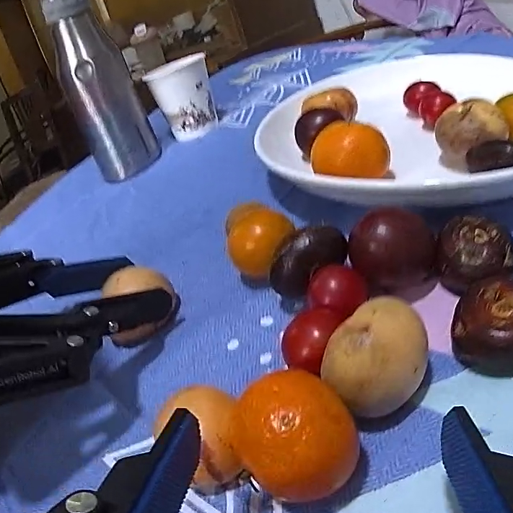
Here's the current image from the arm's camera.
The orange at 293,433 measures 0.037 m across.
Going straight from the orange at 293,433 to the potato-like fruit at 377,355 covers 0.039 m.
